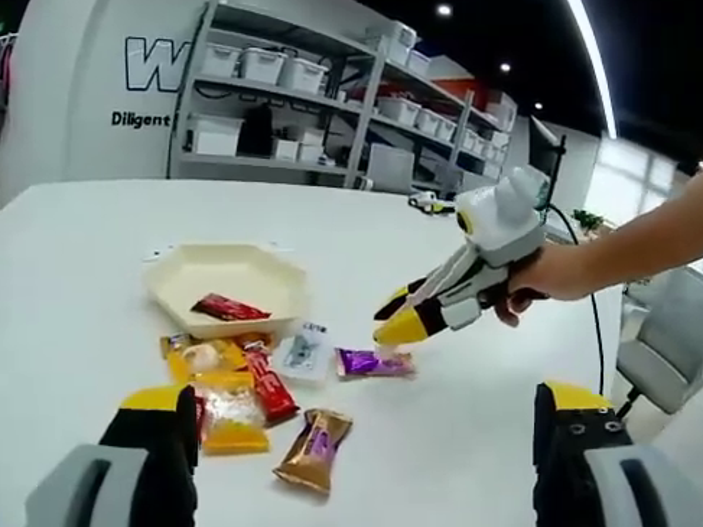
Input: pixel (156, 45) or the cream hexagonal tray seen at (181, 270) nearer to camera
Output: The cream hexagonal tray seen at (181, 270), I think.
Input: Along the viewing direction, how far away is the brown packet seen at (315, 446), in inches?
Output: 7.7 in from the camera.
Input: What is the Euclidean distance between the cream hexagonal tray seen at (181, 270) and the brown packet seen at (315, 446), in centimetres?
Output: 31.6 cm
